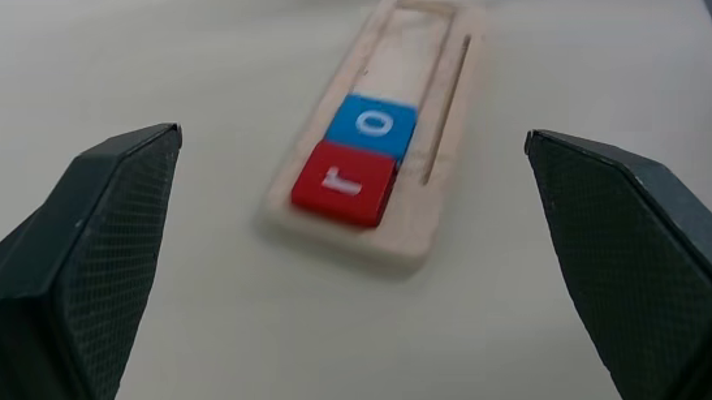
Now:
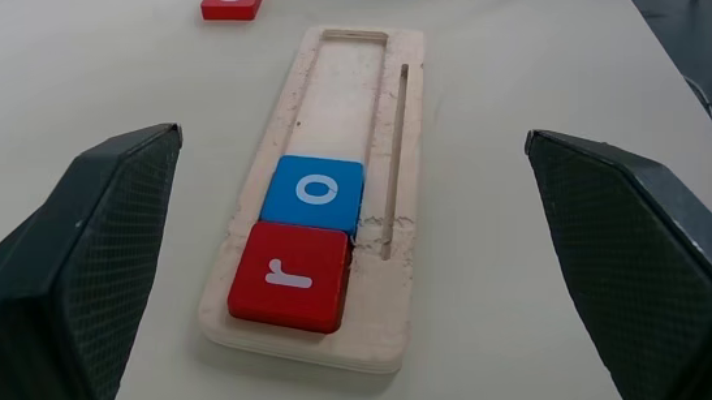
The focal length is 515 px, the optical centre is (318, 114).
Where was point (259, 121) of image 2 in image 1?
[333, 66]
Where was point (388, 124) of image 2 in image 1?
[444, 82]
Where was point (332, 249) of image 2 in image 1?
[380, 168]
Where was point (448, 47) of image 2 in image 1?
[512, 25]
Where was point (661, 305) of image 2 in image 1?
on the gripper
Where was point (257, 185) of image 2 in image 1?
[324, 114]
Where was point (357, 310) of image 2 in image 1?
[392, 217]
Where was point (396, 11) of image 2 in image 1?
out of view
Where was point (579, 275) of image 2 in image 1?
on the gripper
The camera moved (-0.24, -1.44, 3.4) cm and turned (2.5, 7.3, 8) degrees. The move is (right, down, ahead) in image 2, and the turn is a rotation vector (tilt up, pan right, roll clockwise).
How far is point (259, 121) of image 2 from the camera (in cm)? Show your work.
Same point in image 1: (333, 66)
Lens distortion: small
With the camera's turn undone = (333, 66) rotated by (-2.5, -7.3, -8) degrees = (262, 91)
Parallax in y = 91 - 121 = -30 px
Pixels from centre = 91 - 114 = -23 px
Depth = (focal length * move down - pixels from centre * move ahead) / parallax = (515 * (-1.44) - (-23) * 3.4) / (-30) = (-741.6 - (-78.2)) / (-30) = -663.4 / (-30) = 22.1 cm
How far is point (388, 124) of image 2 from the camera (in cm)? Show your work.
Same point in image 1: (444, 82)
Lens distortion: small
With the camera's turn undone = (444, 82) rotated by (-2.5, -7.3, -8) degrees = (372, 93)
Parallax in y = 93 - 124 = -31 px
Pixels from centre = 93 - 114 = -21 px
Depth = (focal length * move down - pixels from centre * move ahead) / parallax = (515 * (-1.44) - (-21) * 3.4) / (-31) = (-741.6 - (-71.4)) / (-31) = -670.2 / (-31) = 21.6 cm
